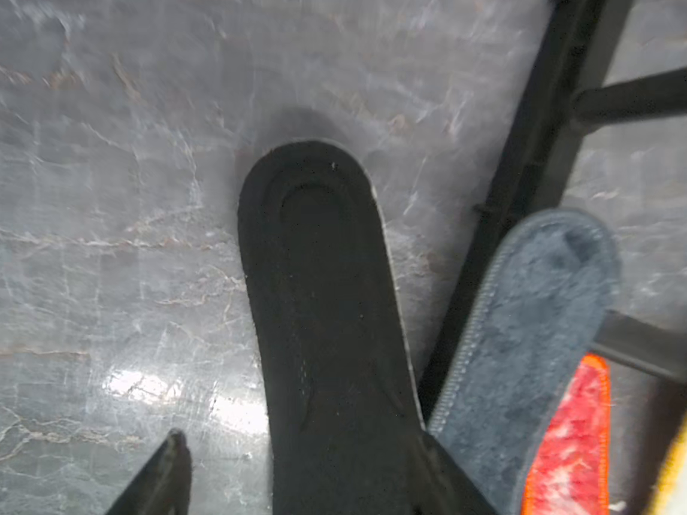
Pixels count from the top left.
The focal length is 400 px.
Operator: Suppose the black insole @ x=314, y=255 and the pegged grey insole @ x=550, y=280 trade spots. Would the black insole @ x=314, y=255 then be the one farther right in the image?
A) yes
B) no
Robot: A
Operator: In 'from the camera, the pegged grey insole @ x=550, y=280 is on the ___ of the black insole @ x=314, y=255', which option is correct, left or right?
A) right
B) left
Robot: A
